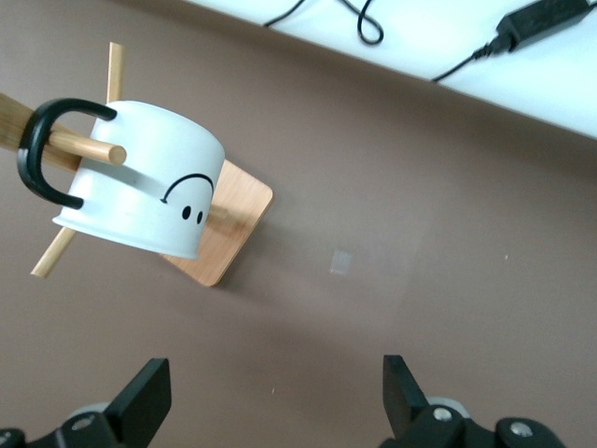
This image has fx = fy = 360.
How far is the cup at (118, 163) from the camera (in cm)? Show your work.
True size: about 8.4 cm
Edges: (98, 236), (136, 102)
Size in the image = sqrt((136 - 98)^2 + (236 - 102)^2) = 139 px
Distance from the camera = focal length * true size / size in the image = 360 * 8.4 / 139 = 21.8 cm
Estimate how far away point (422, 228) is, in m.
0.481
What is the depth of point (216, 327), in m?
0.485
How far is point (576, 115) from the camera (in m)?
0.492
